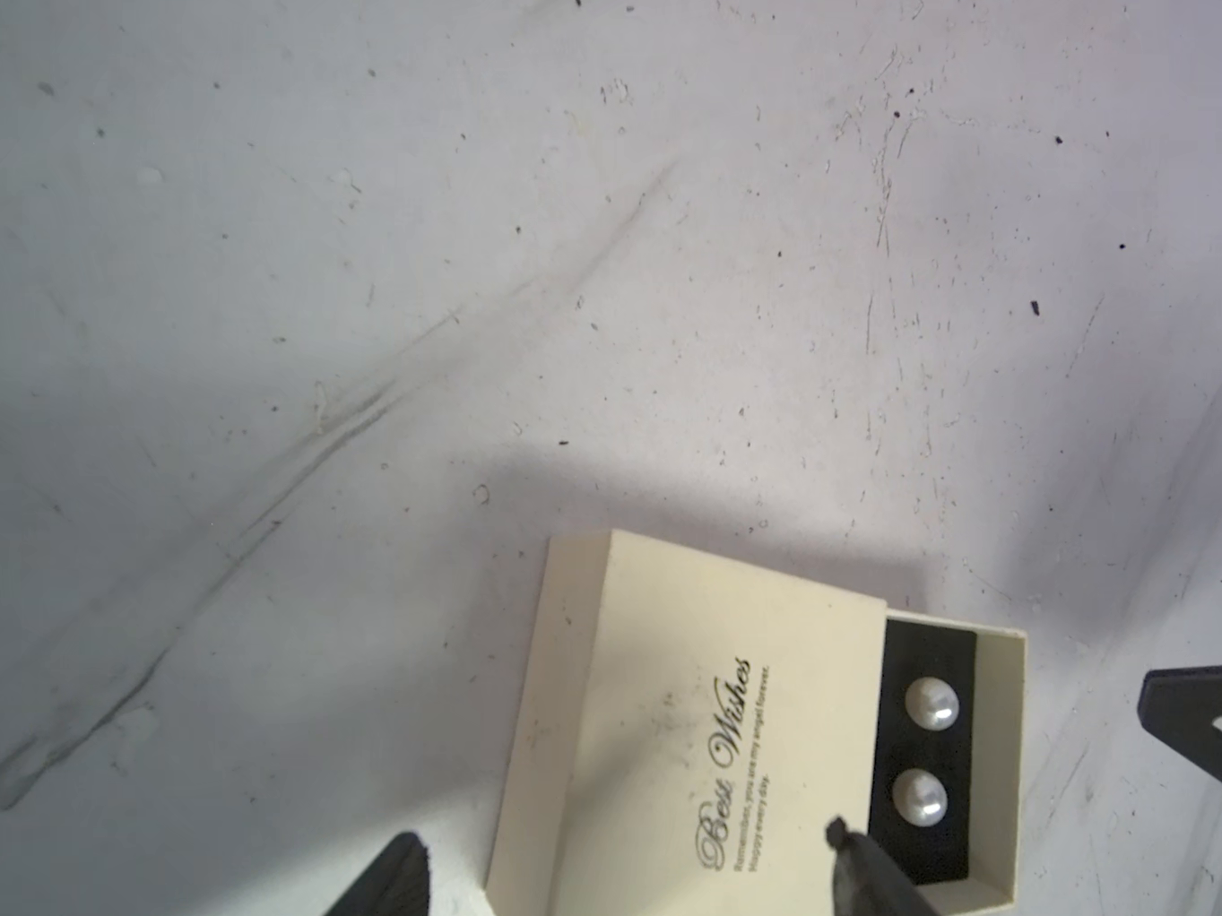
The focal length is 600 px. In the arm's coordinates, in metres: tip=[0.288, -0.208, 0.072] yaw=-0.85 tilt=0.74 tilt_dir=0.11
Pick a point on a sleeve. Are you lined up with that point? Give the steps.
Sleeve: pixel (629, 667)
Going straight down, the gripper lands at: (590, 825)
Gap right in the image ≈ 0.007 m
Gap up in the image ≈ 0.027 m
Image right, in the arm's axes = (cos(yaw), sin(yaw)) = (cos(-0.85), sin(-0.85)) = (0.660, -0.751)
Image up, in the arm's axes = (-sin(yaw), cos(yaw)) = (0.751, 0.660)
Move = gap right · image right + gap up · image up = 0.007 · (0.660, -0.751) + 0.027 · (0.751, 0.660) = (0.025, 0.013) m
Target = tip + move = (0.288, -0.208) + (0.025, 0.013) = (0.313, -0.195) m
Length of the move = √(0.025² + 0.013²) = 0.028 m
Lined up (within 0.02 m)? 0.028 ≥ 0.02, so no
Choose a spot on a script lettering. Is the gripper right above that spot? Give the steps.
Script lettering: pixel (728, 758)
Going straight down, the gripper lands at: (590, 825)
Gap right in the image ≈ 0.031 m
Gap up in the image ≈ 0.008 m
Image right, in the arm's axes = (cos(yaw), sin(yaw)) = (cos(-0.85), sin(-0.85)) = (0.660, -0.751)
Image up, in the arm's axes = (-sin(yaw), cos(yaw)) = (0.751, 0.660)
Move = gap right · image right + gap up · image up = 0.031 · (0.660, -0.751) + 0.008 · (0.751, 0.660) = (0.026, -0.018) m
Target = tip + move = (0.288, -0.208) + (0.026, -0.018) = (0.314, -0.226) m
Length of the move = √(0.026² + (-0.018)²) = 0.032 m
Lined up (within 0.02 m)? 0.032 ≥ 0.02, so no
